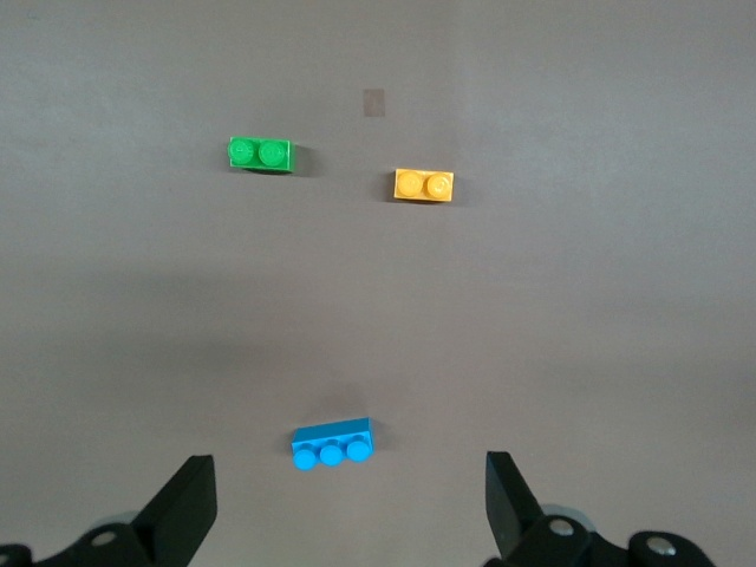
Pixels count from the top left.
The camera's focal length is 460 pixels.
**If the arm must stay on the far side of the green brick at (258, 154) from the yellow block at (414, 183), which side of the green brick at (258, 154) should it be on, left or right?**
left

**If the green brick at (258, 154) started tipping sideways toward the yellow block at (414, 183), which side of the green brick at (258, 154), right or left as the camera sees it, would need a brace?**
right

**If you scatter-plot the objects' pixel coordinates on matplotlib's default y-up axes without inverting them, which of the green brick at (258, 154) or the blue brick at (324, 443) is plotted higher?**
the blue brick

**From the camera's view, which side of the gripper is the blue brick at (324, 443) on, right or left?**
left

